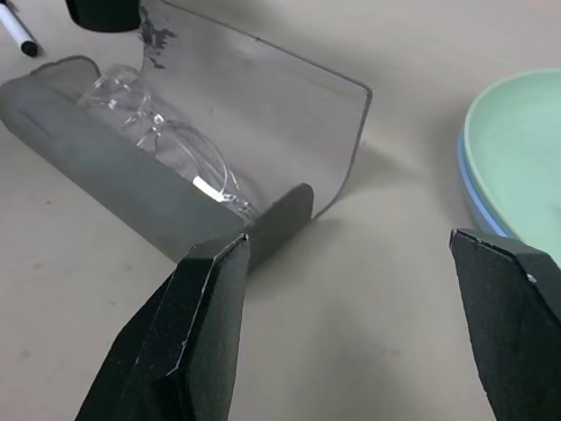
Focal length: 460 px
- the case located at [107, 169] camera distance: 0.172 metres
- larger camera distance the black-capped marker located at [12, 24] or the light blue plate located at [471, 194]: The black-capped marker
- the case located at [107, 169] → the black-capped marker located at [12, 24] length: 0.175 metres
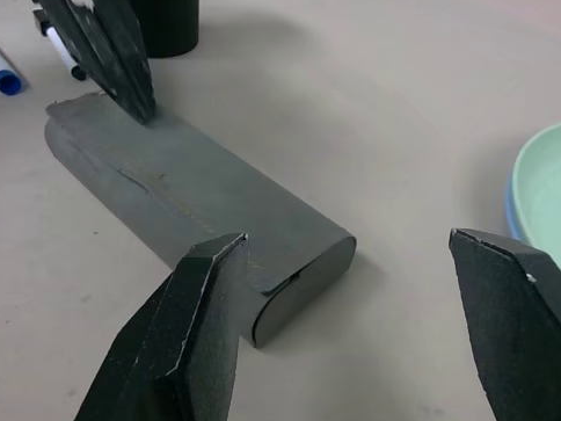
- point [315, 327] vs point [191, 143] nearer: Point [315, 327]
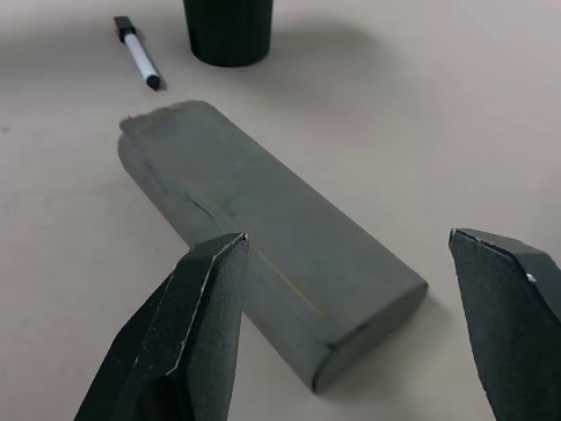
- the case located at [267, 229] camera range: 0.172 metres
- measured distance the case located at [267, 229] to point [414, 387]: 0.077 metres
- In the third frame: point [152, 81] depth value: 0.282 metres
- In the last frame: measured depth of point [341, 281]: 0.154 metres
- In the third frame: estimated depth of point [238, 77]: 0.302 metres
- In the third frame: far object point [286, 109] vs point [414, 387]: Point [286, 109]
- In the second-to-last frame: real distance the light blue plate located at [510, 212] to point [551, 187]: 0.061 metres
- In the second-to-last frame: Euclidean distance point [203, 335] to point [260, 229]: 0.106 metres
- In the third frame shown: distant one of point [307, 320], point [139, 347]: Point [307, 320]
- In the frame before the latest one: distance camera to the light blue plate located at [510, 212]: 0.191 metres
